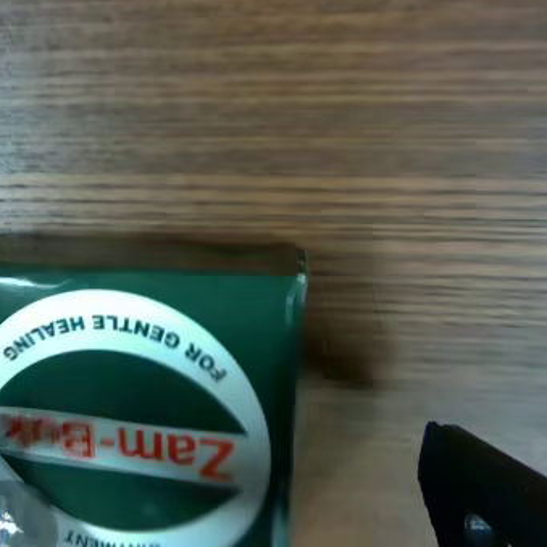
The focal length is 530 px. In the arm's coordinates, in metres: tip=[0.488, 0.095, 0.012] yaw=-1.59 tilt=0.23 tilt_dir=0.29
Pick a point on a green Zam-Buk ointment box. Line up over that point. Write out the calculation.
Green Zam-Buk ointment box: at (126, 336)
Where the gripper would land: (211, 446)
Gap right in the image ≈ -0.013 m
Gap up in the image ≈ 0.023 m
Image right, in the arm's axes = (cos(yaw), sin(yaw)) = (cos(-1.59), sin(-1.59)) = (-0.019, -1.000)
Image up, in the arm's axes = (-sin(yaw), cos(yaw)) = (1.000, -0.019)
Move = gap right × image right + gap up × image up = -0.013 × (-0.019, -1.000) + 0.023 × (1.000, -0.019) = (0.023, 0.013) m
Target = tip + move = (0.488, 0.095) + (0.023, 0.013) = (0.511, 0.108) m
Length of the move = √(0.023² + 0.013²) = 0.026 m
Lined up before moving (within 0.02 m)? 0.026 ≥ 0.02, so no
